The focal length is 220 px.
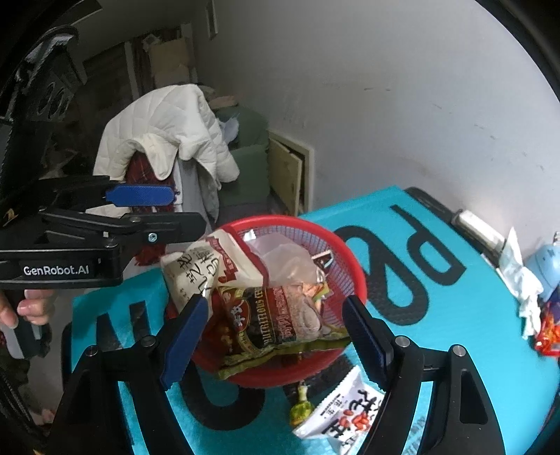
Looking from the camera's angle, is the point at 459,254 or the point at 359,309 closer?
the point at 359,309

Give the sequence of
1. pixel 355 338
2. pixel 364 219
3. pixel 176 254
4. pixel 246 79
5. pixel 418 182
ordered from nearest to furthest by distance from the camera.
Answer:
1. pixel 355 338
2. pixel 176 254
3. pixel 364 219
4. pixel 418 182
5. pixel 246 79

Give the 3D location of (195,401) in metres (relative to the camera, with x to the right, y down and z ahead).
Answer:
(-0.077, 0.155, 0.152)

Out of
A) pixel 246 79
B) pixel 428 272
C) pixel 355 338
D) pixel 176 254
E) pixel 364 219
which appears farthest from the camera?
pixel 246 79

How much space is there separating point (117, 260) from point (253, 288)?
3.85 inches

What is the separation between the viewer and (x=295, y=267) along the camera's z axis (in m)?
0.175

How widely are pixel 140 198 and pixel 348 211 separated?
29.1 cm

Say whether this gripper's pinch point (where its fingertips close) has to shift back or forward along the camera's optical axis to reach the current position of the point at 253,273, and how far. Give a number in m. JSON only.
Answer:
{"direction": "forward", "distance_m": 0.043}

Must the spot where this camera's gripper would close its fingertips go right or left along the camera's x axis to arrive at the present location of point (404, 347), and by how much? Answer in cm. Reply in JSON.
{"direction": "right", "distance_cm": 5.0}

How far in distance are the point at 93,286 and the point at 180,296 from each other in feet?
0.292

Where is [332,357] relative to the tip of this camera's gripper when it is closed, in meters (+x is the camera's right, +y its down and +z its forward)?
(0.039, 0.047, 0.004)

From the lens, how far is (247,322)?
12.6cm

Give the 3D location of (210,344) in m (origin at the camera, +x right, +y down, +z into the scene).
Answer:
(-0.051, 0.082, 0.149)

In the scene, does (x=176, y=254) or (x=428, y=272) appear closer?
(x=176, y=254)

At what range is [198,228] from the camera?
128mm

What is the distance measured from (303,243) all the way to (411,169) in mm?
382

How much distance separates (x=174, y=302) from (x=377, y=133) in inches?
22.46

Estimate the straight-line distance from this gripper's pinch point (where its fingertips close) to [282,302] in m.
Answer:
0.006

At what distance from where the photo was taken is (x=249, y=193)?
1.069 meters

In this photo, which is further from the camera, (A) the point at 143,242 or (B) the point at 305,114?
(B) the point at 305,114

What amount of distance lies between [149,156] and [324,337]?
0.613 meters

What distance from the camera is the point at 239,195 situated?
3.422 feet

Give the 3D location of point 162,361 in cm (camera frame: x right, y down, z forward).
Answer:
(-4.2, 4.5, 6.3)

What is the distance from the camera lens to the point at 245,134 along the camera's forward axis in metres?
0.976

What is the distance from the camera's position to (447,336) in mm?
172

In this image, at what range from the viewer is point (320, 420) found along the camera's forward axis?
12.2 cm

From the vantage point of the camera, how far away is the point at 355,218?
319 mm
